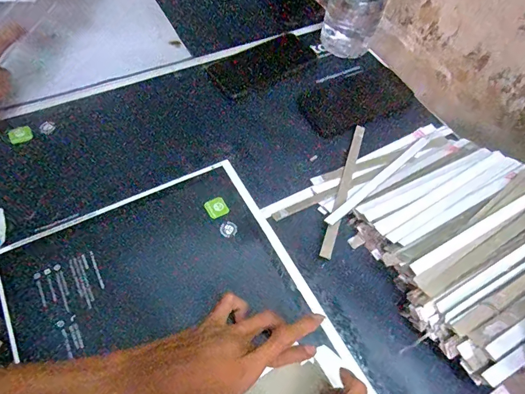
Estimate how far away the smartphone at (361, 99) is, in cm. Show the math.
Opposite edges: (305, 118), (402, 82)
Real span across the view ≈ 16.1 cm
Span in the image = √((402 − 305)² + (118 − 82)²) = 103 px
Focal length ≈ 370 px
Depth = focal length × real span / span in the image = 370 × 16.1 / 103 = 57.8 cm
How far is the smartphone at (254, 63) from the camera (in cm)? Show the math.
Opposite edges: (214, 85), (310, 48)
Real span across the view ≈ 16.3 cm
Span in the image = √((310 − 214)² + (85 − 48)²) = 103 px
Depth = focal length × real span / span in the image = 370 × 16.3 / 103 = 58.6 cm
